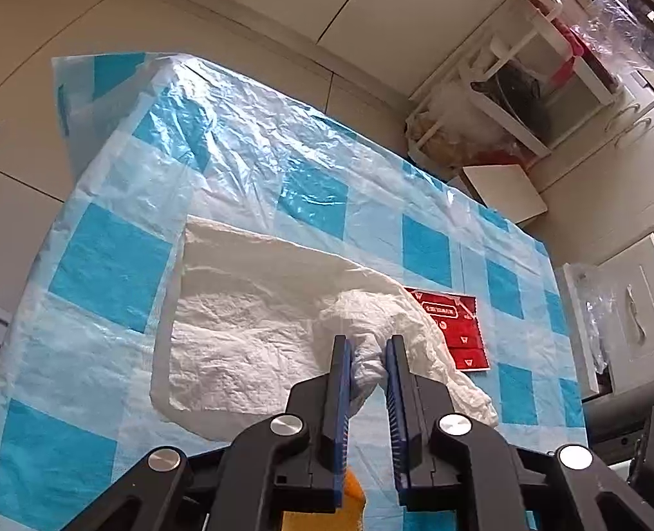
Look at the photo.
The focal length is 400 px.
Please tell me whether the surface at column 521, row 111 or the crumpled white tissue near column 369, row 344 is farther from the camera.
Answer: the surface at column 521, row 111
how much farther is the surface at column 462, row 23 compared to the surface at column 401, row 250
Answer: roughly 668 mm
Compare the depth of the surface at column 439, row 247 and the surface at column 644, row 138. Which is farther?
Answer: the surface at column 644, row 138
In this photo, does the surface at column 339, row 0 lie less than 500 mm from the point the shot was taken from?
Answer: no
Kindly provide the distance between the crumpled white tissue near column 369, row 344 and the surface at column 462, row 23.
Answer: roughly 1215 mm
